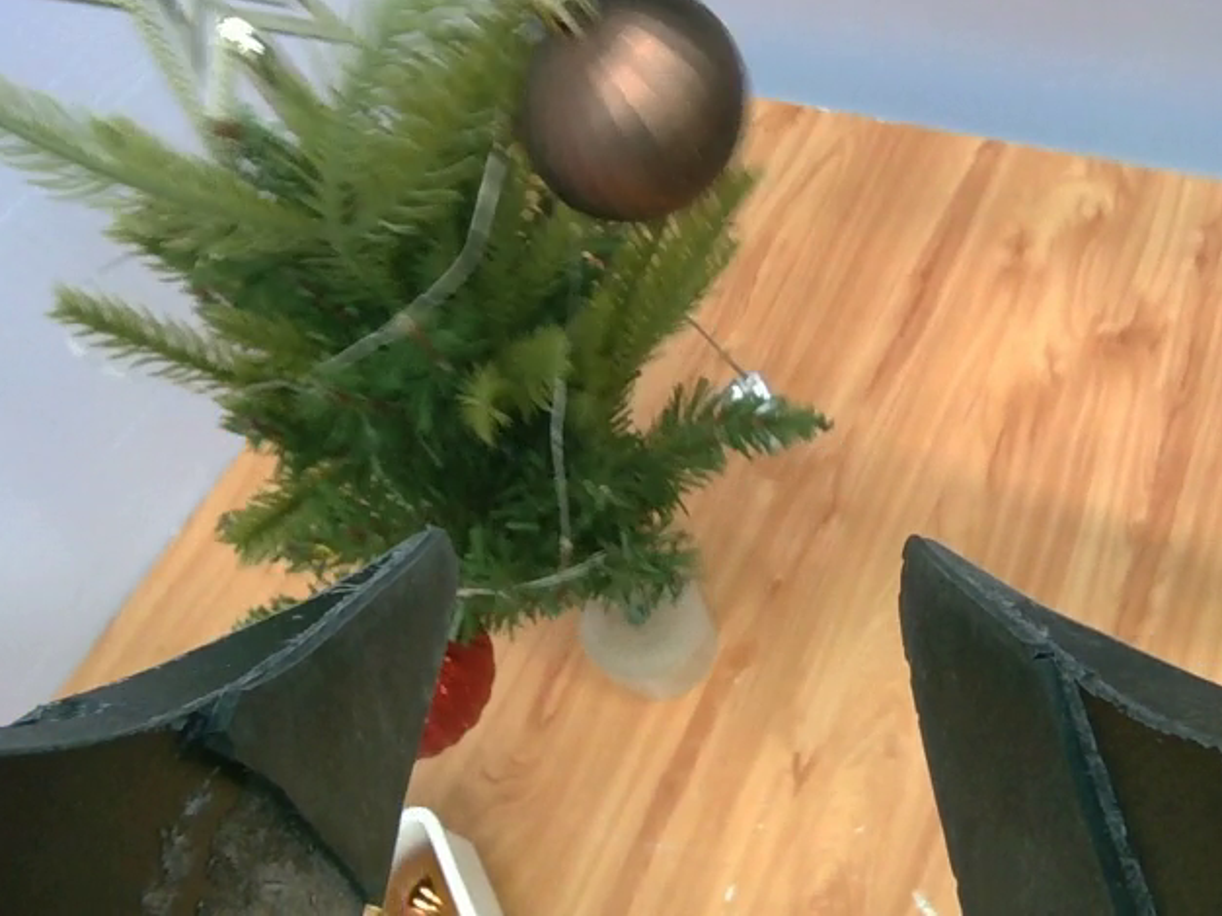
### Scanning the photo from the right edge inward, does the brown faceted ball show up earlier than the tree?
yes

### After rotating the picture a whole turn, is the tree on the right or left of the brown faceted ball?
left

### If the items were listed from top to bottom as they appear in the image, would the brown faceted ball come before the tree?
yes

